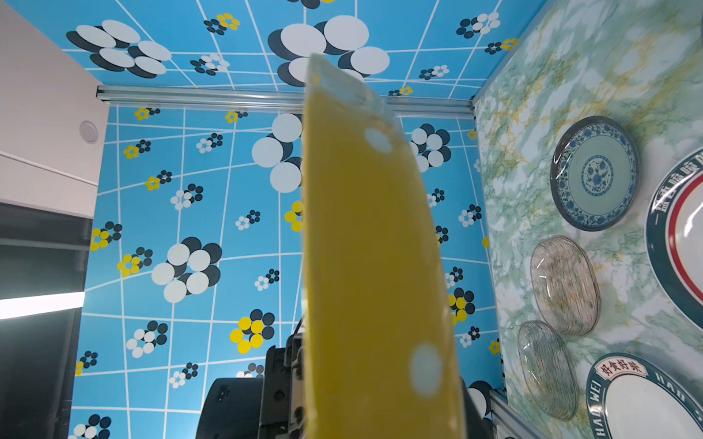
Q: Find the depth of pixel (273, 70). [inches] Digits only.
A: 28.4
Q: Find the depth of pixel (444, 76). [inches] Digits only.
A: 28.2
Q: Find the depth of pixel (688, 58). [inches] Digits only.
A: 9.8
